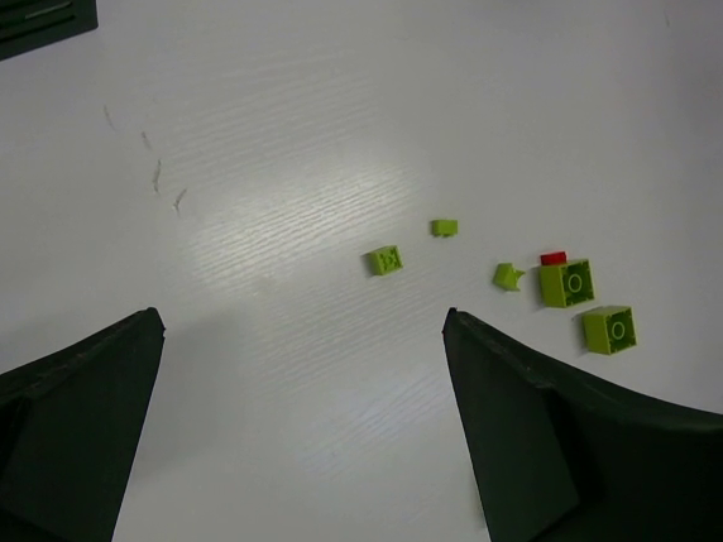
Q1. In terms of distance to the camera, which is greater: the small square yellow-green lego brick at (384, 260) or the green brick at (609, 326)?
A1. green brick

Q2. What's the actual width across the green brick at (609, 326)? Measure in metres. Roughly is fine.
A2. 0.04

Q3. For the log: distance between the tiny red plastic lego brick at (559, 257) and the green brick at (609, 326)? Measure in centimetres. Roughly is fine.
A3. 7

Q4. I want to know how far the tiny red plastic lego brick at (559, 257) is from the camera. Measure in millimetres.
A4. 380

